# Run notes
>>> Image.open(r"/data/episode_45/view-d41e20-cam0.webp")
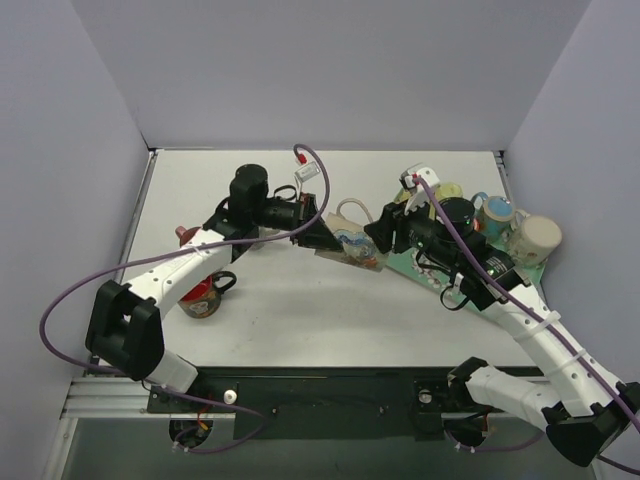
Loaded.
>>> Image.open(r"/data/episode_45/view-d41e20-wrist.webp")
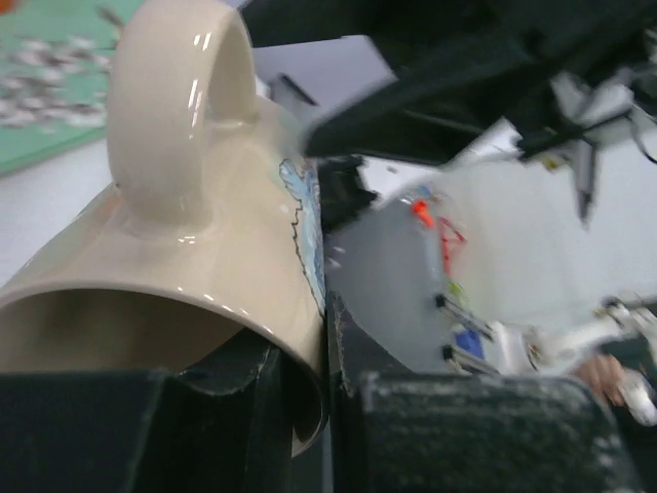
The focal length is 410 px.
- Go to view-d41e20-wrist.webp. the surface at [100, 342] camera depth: 131 mm
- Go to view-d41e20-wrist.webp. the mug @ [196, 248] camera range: 90 mm
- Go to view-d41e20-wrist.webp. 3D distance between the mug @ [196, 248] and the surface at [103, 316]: 65 mm
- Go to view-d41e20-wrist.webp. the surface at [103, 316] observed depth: 132 mm
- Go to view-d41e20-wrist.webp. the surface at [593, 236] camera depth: 2183 mm
